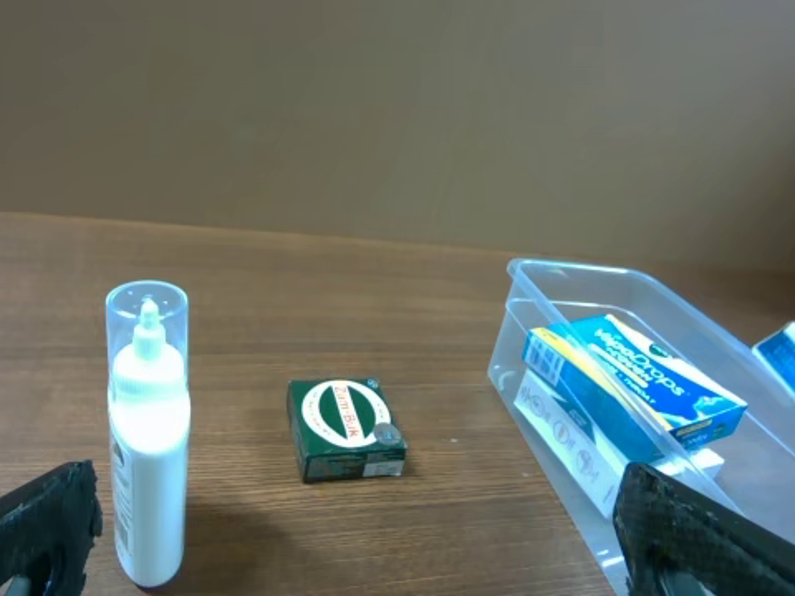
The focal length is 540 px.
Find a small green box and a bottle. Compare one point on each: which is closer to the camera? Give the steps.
Small green box: pixel (350, 444), depth ~ 31.4 cm
Bottle: pixel (148, 307), depth ~ 20.0 cm
Compare the depths: 20.0 < 31.4
Closer: bottle
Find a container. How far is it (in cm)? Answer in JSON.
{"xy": [780, 482], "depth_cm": 31.5}
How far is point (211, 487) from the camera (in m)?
0.298
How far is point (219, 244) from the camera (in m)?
0.561
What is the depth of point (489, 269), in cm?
61.7
